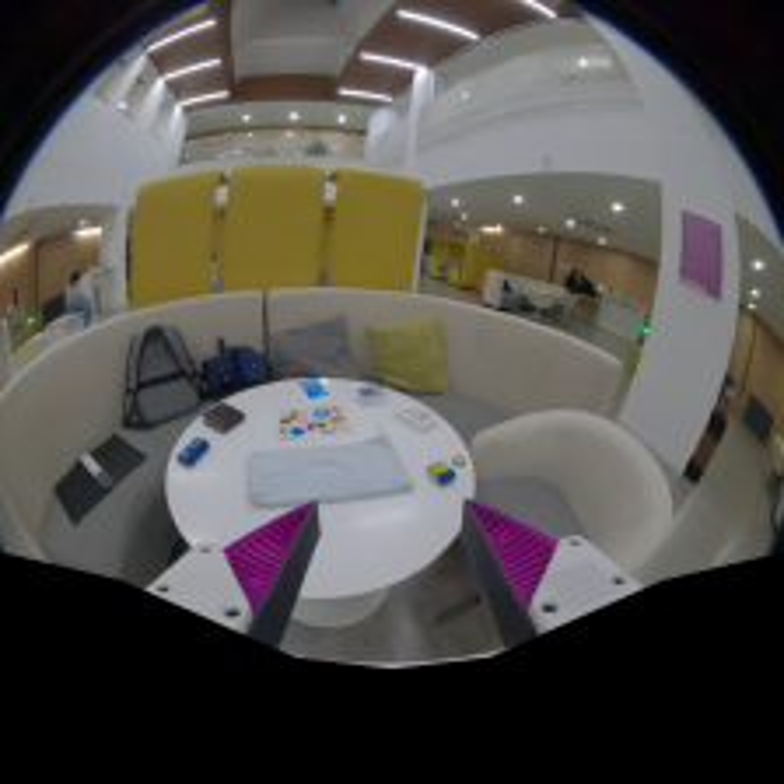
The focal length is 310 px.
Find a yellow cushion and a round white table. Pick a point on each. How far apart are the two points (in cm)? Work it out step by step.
Yellow cushion: pixel (411, 355), depth ≈ 163.1 cm
Round white table: pixel (229, 516), depth ≈ 53.3 cm
Offset across the image ≈ 63.1 cm
Depth offset = 163.1 - 53.3 = 109.8 cm
Distance = √(offset across the image² + depth offset²) = √(63.1² + 109.8²) = 126.6 cm
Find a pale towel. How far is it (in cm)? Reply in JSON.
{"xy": [337, 463], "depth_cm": 71.6}
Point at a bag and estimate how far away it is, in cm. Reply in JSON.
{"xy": [162, 372], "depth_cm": 114.3}
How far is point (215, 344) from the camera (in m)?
1.44
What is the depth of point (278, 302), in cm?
155.6
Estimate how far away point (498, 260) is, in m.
9.18
